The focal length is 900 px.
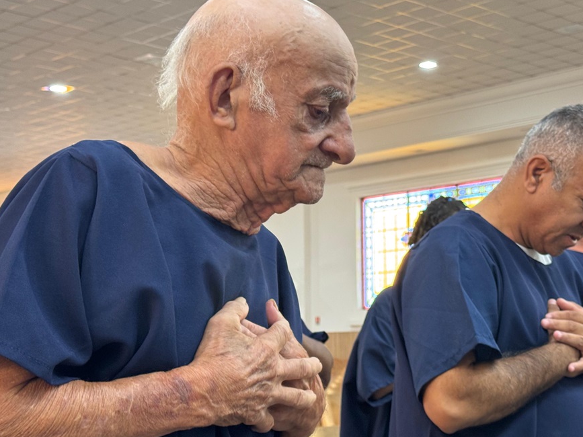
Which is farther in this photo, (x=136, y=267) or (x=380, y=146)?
(x=380, y=146)

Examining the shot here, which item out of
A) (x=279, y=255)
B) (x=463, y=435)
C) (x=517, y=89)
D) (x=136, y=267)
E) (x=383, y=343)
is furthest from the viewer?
(x=517, y=89)

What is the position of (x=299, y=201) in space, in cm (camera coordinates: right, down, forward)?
(1, -3, 141)

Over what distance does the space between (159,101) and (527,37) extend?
7.12 meters

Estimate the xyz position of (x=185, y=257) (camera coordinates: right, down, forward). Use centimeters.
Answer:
(-16, 6, 131)

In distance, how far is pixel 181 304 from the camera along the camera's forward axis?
129 centimetres

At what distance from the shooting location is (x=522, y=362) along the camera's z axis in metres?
2.06

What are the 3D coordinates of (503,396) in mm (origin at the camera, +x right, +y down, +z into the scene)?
(477, 402, 1998)

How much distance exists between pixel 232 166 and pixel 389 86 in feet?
28.1

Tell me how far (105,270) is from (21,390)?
195 mm

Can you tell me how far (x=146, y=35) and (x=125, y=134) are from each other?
4.07m

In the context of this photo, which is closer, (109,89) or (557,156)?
(557,156)

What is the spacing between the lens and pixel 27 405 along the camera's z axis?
3.64 ft

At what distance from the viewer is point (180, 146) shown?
4.74ft

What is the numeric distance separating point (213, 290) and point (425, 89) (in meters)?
8.86

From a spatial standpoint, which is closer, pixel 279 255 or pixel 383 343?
pixel 279 255

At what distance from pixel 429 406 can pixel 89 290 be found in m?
1.09

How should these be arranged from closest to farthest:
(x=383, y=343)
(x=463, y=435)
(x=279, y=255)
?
1. (x=279, y=255)
2. (x=463, y=435)
3. (x=383, y=343)

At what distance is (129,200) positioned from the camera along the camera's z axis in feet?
4.13

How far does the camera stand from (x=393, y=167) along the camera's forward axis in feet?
38.5

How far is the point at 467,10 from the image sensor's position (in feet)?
24.6

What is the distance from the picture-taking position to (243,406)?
1.27 metres

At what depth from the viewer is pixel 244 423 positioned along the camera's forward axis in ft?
4.34
